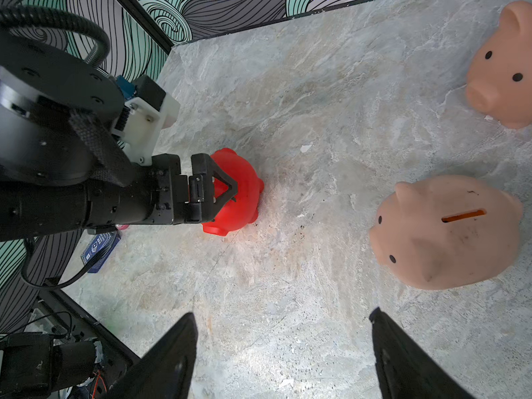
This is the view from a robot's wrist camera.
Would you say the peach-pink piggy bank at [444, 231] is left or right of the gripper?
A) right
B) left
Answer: A
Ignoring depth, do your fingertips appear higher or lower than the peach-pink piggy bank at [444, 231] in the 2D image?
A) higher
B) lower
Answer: B
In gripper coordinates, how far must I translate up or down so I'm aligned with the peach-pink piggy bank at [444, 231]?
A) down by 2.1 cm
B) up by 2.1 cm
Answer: A
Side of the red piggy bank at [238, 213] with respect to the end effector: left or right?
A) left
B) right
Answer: A
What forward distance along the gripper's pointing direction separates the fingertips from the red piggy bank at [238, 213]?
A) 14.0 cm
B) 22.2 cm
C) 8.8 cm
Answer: B
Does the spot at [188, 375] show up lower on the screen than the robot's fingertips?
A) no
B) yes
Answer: B
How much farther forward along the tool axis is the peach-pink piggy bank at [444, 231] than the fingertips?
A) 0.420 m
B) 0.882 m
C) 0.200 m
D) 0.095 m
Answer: D
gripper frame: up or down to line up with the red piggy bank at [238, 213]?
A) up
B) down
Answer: B
